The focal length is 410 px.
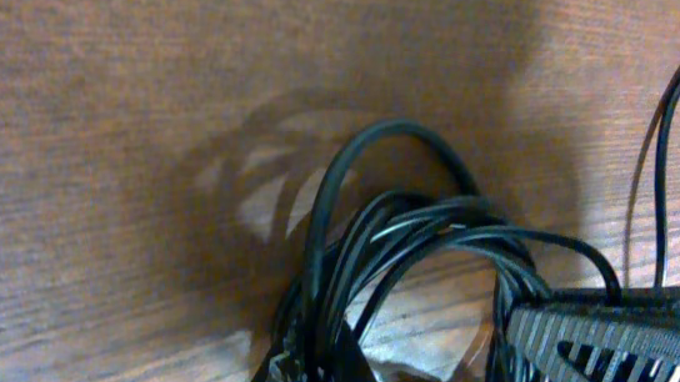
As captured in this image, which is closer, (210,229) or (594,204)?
(210,229)

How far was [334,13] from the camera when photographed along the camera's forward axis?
101 millimetres

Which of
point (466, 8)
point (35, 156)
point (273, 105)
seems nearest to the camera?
point (35, 156)

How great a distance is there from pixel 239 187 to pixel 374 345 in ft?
0.21

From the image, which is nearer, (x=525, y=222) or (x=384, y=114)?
(x=384, y=114)

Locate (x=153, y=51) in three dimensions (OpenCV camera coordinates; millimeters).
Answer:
(-39, -29, 84)

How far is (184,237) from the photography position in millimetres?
91

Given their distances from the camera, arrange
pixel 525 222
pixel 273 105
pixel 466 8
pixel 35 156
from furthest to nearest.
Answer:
pixel 525 222
pixel 466 8
pixel 273 105
pixel 35 156

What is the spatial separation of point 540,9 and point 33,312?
0.16 meters

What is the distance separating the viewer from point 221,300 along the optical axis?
0.10 m

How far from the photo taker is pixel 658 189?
0.18 meters

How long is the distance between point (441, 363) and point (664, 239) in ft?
0.42

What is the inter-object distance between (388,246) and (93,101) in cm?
7.8

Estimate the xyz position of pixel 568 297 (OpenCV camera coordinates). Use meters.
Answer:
(0.074, 0.035, 0.132)

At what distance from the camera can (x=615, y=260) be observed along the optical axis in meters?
0.17

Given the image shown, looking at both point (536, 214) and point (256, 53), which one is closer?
point (256, 53)

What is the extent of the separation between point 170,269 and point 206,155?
0.089 feet

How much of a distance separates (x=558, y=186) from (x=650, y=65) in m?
0.07

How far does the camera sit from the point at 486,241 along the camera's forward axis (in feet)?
0.42

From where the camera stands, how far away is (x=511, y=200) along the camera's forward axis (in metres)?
0.14

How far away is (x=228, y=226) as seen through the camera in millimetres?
96

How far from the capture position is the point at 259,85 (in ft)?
0.31

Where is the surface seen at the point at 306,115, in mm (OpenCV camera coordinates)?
(-8, -19, 101)
